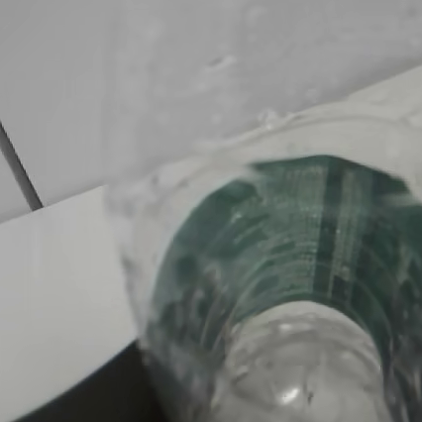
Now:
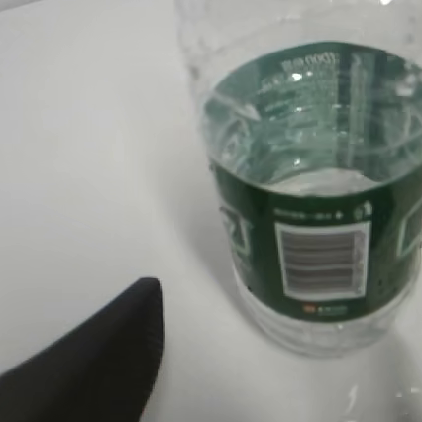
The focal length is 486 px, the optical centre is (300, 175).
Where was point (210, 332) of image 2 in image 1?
out of view
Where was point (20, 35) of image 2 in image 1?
[82, 223]
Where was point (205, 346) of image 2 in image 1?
out of view
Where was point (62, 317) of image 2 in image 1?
out of view
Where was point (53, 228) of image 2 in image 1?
out of view
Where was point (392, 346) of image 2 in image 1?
out of view
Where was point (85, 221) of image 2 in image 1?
out of view
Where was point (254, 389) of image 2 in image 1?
out of view
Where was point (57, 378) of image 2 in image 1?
on the gripper
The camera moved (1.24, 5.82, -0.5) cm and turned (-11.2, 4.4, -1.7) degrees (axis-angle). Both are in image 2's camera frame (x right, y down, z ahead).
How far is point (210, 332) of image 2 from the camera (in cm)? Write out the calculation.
Same point in image 1: out of view, so can't triangulate
Depth by eye ≈ 16.0 cm
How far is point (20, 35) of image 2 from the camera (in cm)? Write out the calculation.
Same point in image 1: (82, 223)
Lens distortion: small
Corrected for the turn = (82, 223) rotated by (11.2, -4.4, 1.7) degrees = (35, 120)
Shift in y = 120 - 35 = 85 px
Pixels from centre = 120 - 175 = -55 px
Depth = (focal length · move down - pixels from centre · move ahead) / shift = (486 · 5.82 - (-55) · (-0.5)) / 85 = (2828.52 - 27.5) / 85 = 2801.02 / 85 = 33.0 cm
